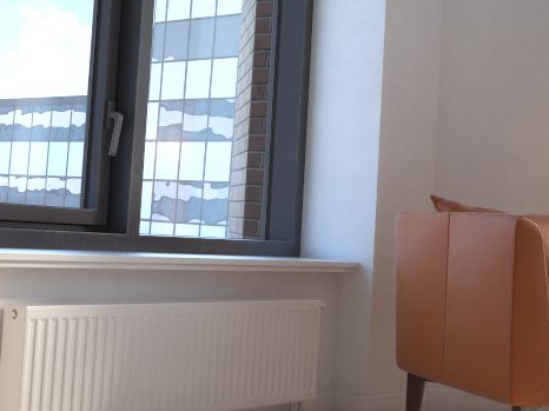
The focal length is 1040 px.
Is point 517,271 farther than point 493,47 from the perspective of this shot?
No

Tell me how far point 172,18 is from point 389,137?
98 cm

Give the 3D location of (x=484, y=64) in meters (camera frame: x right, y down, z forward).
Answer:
(0.88, -0.60, 4.49)

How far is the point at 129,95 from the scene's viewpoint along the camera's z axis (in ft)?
11.5

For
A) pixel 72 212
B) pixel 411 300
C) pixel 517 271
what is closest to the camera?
pixel 517 271

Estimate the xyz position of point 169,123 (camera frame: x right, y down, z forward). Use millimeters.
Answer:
(-387, -302, 3813)

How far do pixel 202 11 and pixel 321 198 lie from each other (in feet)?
2.94

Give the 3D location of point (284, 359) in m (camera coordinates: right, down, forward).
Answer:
(0.03, 0.54, 3.71)

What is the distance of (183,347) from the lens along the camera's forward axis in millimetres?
3280

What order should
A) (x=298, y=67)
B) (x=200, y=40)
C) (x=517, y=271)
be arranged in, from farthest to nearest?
(x=298, y=67) → (x=200, y=40) → (x=517, y=271)

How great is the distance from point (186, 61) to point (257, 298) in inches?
36.0

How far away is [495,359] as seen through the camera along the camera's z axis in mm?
3115

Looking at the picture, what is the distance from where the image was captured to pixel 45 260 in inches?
112

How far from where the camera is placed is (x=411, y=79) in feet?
14.0

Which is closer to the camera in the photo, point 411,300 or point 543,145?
point 411,300

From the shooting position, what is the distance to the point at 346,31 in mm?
4206

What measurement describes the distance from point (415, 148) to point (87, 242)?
1562mm

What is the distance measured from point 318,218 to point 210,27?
88 cm

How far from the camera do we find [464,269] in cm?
329

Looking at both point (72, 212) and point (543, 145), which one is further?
point (543, 145)

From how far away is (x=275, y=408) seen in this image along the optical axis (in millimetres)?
3834

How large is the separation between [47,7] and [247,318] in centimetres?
123

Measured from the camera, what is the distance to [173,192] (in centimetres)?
385
